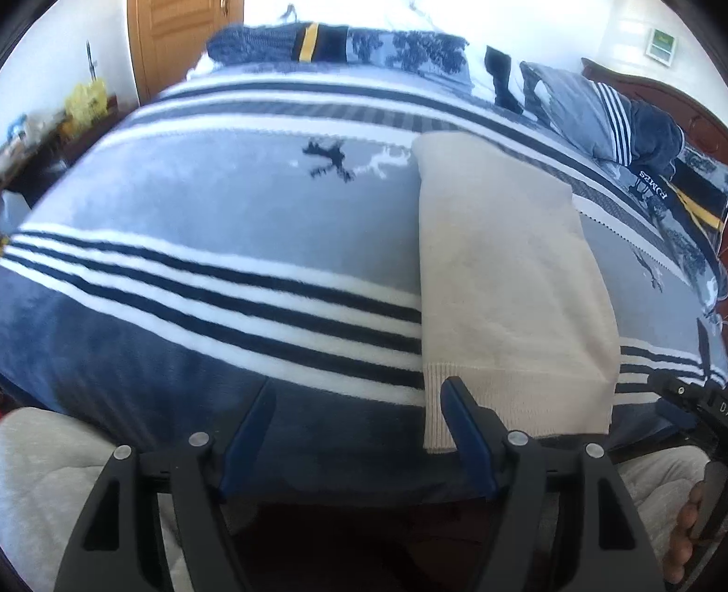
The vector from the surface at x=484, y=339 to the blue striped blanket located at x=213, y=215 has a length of 10.1in.
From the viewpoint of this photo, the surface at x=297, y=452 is 5.9in away.
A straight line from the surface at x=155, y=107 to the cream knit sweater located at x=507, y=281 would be 31.5in long.
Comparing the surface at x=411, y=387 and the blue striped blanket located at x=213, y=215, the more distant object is the blue striped blanket located at x=213, y=215.
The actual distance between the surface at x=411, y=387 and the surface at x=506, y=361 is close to 2.9in.
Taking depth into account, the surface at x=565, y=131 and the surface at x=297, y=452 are 40.8in apart.
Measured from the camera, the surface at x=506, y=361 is 7.3in away.
